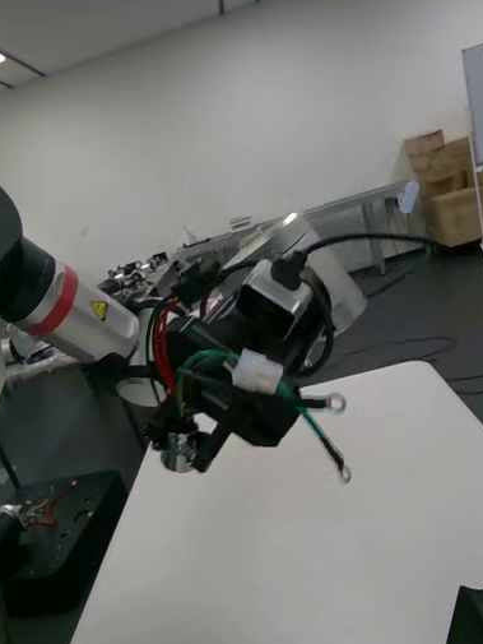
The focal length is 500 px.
Q: does the camera sit more than 2.3 m from the point at 182,205
Return a boolean.
A: true
Q: Range to the point at 46,305? (in m)
A: 0.49
Q: What's the depth of the point at 349,356 in this frame? (in m)
A: 3.27
Q: Given 10 m, is the point at 431,165 nearer the camera than that? Return a boolean.
A: true
Q: Work out whether the point at 431,413 or the point at 481,219 is the more distant one.
A: point at 481,219
Q: Distance of the point at 323,123 from the lens? (in m)
A: 4.77
Q: Report the point-to-point distance between the point at 182,205 and the point at 431,165. (in m)
A: 2.32
Q: distance from the point at 323,123 to the point at 431,413? (in m)
A: 4.27
